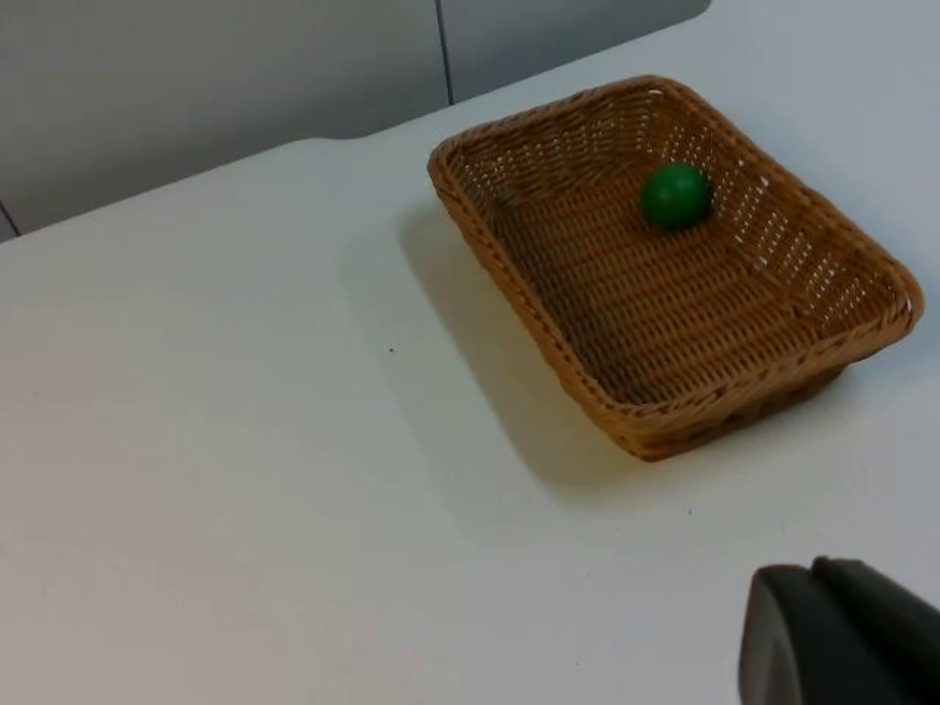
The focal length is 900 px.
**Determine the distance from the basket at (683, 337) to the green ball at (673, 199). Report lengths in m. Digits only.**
0.103

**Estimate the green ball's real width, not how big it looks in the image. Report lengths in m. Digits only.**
0.044

